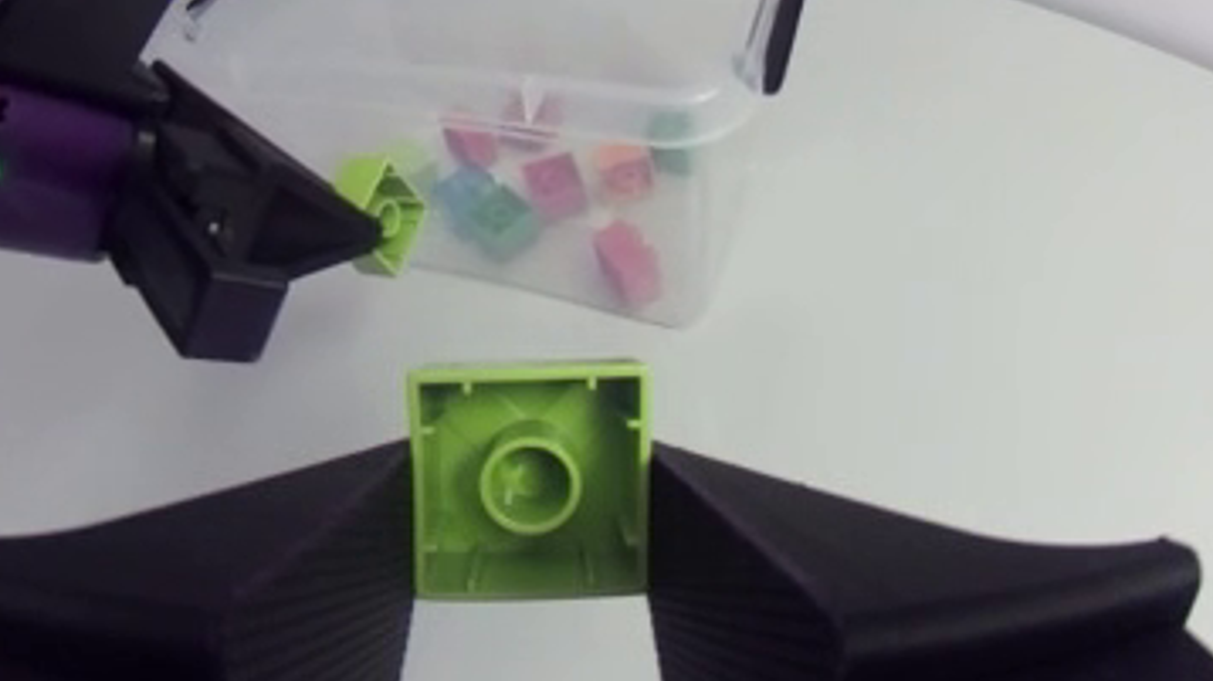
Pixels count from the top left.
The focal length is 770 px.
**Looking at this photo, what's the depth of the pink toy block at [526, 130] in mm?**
About 284 mm.

